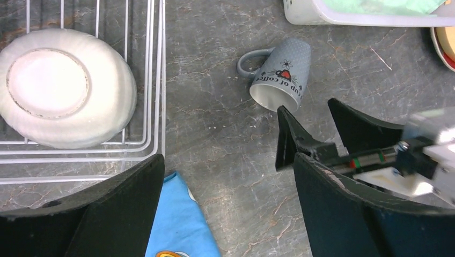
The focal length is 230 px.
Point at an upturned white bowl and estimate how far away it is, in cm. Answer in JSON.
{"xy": [64, 88], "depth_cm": 18.0}
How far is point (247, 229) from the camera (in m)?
0.342
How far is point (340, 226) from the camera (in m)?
0.085
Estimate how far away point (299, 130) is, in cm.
23.8
